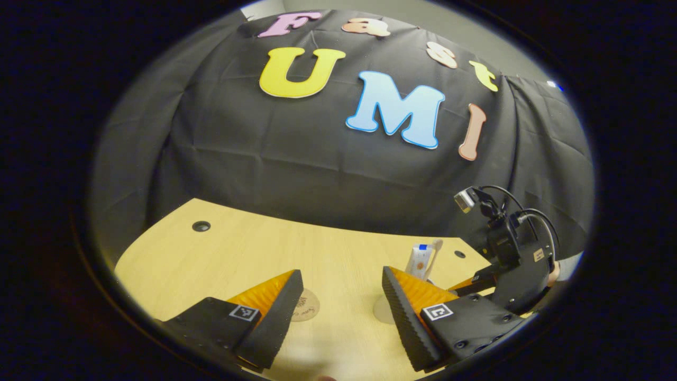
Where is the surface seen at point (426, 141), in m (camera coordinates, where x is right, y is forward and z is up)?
(0.391, 0.667, 0.274)

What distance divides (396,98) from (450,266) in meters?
0.794

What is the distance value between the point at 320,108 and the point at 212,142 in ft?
1.702

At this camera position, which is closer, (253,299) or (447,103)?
(253,299)

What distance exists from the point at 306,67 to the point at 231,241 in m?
0.820

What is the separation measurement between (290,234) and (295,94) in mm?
630

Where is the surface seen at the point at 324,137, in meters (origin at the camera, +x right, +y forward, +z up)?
(-0.066, 0.649, 0.258)

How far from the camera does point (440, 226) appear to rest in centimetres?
81.0

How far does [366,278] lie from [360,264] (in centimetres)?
5.5

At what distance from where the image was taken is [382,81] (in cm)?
58.6

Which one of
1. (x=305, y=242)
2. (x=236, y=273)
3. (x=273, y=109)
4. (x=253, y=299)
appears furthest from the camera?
(x=273, y=109)

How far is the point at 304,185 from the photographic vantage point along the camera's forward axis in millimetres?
695

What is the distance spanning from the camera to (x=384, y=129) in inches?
25.87

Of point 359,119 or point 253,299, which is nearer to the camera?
point 253,299

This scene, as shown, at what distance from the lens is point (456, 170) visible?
70.2cm

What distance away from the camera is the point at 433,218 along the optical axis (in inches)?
31.24

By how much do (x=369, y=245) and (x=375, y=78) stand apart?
78.9 cm

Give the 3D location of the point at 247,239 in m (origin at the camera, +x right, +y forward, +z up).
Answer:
(-0.262, 0.410, -0.145)

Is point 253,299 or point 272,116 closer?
point 253,299

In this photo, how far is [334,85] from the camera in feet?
1.920

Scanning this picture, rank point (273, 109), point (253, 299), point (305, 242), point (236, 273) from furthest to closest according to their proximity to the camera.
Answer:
point (273, 109), point (305, 242), point (236, 273), point (253, 299)

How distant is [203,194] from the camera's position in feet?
2.088

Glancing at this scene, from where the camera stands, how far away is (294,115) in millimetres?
607
